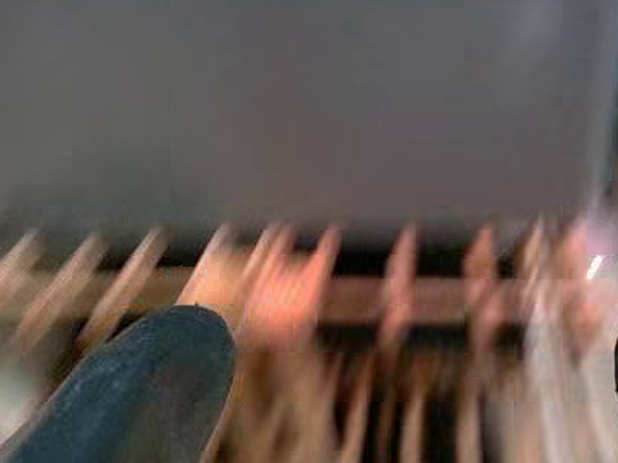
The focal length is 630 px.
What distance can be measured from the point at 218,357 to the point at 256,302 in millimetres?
234

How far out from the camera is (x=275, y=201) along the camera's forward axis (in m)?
0.329

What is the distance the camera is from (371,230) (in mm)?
328

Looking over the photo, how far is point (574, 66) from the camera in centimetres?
26.4

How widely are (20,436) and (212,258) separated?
0.932ft

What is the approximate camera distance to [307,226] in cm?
33.3

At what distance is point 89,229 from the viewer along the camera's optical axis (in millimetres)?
360

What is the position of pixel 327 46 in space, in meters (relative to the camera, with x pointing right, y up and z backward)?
(0.008, 0.080, -0.281)

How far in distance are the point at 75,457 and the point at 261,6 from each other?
0.245 meters

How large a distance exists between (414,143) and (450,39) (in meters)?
0.051

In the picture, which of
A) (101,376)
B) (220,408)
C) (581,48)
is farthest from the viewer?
(581,48)

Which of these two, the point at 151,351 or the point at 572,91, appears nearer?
the point at 151,351

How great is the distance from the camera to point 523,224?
0.310m

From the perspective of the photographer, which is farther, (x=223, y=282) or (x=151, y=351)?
(x=223, y=282)

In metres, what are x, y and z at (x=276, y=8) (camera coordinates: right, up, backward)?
(-0.013, 0.094, -0.276)

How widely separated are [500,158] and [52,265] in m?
0.260

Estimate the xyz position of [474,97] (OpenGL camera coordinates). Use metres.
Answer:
(0.074, 0.060, -0.281)

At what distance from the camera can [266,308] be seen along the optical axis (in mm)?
325

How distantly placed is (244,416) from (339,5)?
20.4 cm

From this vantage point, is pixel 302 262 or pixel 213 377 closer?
pixel 213 377

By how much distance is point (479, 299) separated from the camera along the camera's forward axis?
1.082 ft

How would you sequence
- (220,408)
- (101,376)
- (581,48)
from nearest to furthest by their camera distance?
(101,376), (220,408), (581,48)

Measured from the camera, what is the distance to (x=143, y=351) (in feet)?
0.253
